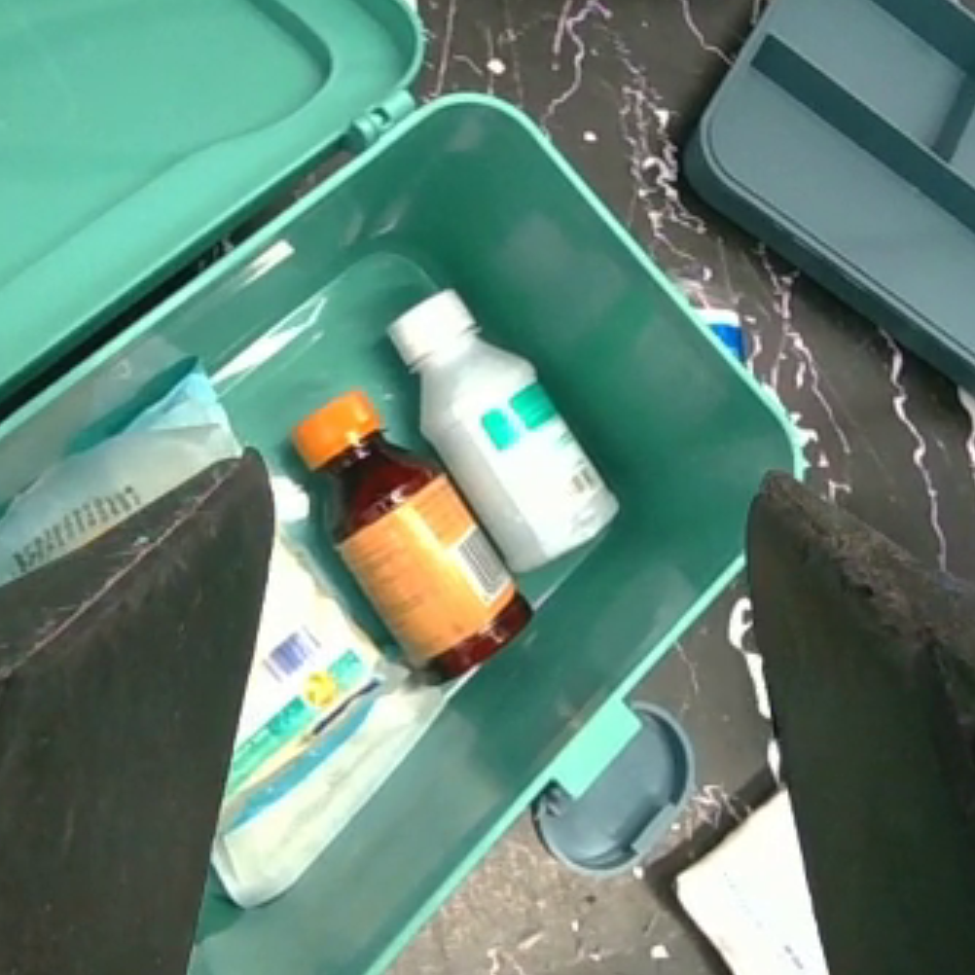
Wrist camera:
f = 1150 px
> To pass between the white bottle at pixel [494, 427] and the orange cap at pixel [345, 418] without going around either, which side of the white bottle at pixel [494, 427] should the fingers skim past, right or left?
left
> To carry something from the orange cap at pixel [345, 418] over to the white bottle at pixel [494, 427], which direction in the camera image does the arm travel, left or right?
right
